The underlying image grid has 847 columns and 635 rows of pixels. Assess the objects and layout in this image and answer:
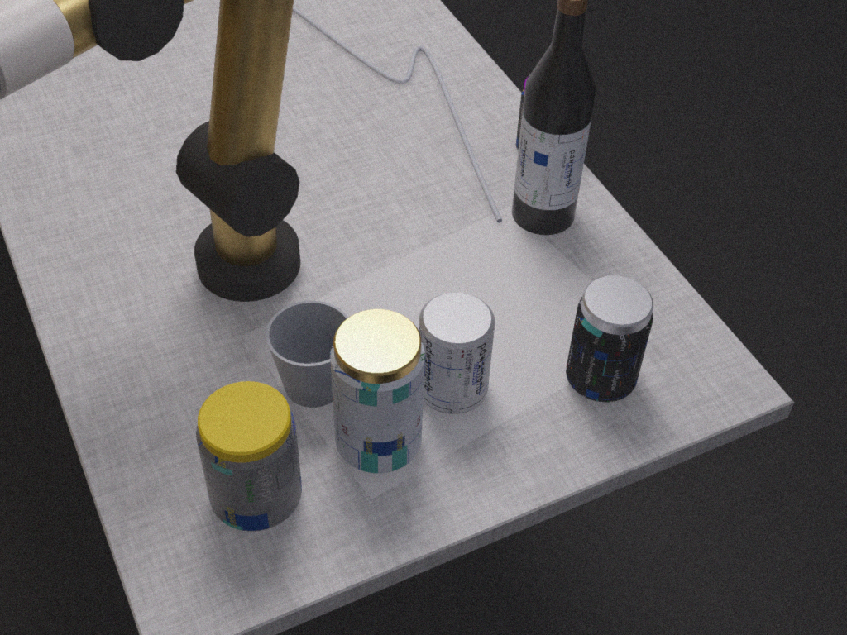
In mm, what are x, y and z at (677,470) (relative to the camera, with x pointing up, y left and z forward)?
(-273, -451, 2001)

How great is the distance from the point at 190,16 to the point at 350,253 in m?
0.539

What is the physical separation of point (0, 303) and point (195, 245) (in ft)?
3.734

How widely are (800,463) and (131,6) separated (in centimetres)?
150.0

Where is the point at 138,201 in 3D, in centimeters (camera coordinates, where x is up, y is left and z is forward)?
(14.0, 34.3, 135.1)

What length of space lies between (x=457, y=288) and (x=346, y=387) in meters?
0.298

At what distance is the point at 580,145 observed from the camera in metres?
1.241

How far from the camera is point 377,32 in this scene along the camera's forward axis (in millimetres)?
1599

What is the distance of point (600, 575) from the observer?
73.18 inches

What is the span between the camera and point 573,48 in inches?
45.73

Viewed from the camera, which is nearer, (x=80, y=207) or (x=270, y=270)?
(x=270, y=270)

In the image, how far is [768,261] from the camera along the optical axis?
2361 millimetres

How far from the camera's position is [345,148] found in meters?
1.426

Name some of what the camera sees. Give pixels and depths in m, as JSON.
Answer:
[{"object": "jar", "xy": [249, 455], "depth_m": 0.962}]

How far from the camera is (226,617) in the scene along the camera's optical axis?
3.257 ft

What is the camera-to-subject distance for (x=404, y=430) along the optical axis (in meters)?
1.053

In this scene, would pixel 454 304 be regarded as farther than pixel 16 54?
Yes

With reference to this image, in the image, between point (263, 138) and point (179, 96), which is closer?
point (263, 138)
